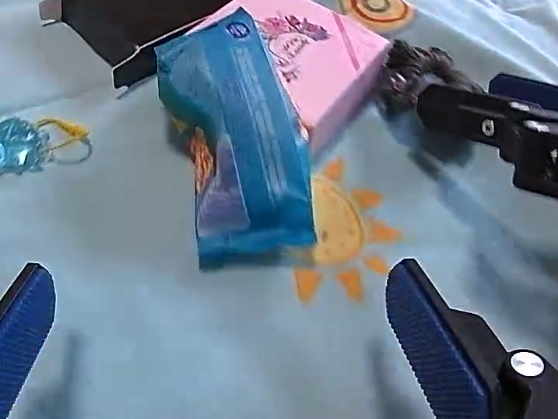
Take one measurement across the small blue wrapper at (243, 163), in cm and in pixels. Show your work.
Real size ≈ 8.5 cm
Opposite edges: (210, 25), (265, 253)
Apparent size = sqrt((265 - 210)^2 + (253 - 25)^2) = 235 px
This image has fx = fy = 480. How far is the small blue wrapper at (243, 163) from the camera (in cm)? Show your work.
Distance = focal length * real size / apparent size = 480 * 8.5 / 235 = 17.4 cm
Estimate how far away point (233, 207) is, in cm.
15.3
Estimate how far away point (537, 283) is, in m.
0.153
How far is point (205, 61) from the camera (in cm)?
16.8
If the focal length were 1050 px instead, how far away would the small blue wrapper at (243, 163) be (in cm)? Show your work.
Distance = focal length * real size / apparent size = 1050 * 8.5 / 235 = 38.0 cm
